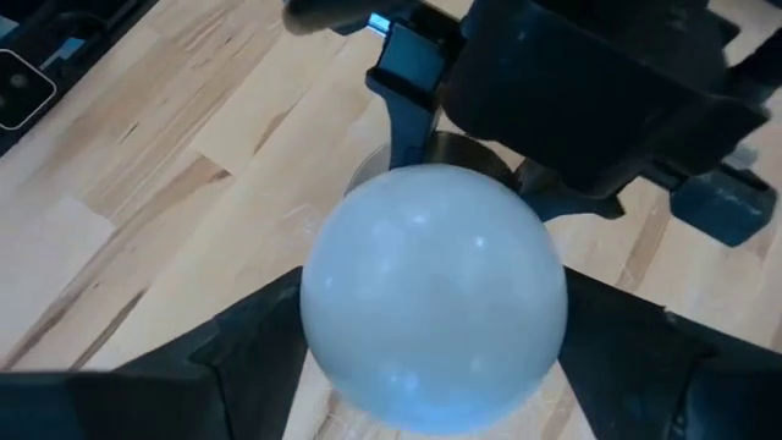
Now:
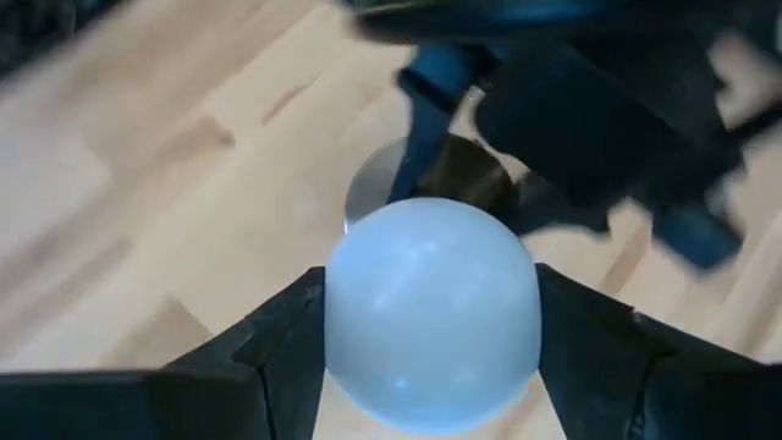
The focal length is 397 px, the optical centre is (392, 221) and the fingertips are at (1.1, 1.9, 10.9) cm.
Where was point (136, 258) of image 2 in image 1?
[146, 306]
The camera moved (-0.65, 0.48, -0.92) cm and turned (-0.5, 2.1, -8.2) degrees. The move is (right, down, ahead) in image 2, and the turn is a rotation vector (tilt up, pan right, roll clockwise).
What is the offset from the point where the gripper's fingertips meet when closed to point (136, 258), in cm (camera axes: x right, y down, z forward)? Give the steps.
In image 1: (146, 306)
Lens distortion: small
Corrected for the turn = (146, 306) rotated by (0.5, -2.1, 8.2) degrees = (116, 267)
Parallax in x = 116 - 136 = -20 px
Pixels from centre = 116 - 392 = -276 px
Depth = (focal length * move right - pixels from centre * move ahead) / parallax = (397 * (-0.65) - (-276) * (-0.92)) / (-20) = (-258.05 - 253.92) / (-20) = -511.97 / (-20) = 25.6 cm
Right of the camera ≈ -16.7 cm
Down from the camera ≈ 2.4 cm
From the fingertips = (right, down, depth) - fingertips = (-16.7, 2.4, 25.6) - (1.1, 1.9, 10.9) = (-17.8, 0.5, 14.7) cm
If I closed now, would that point be between the fingertips? no
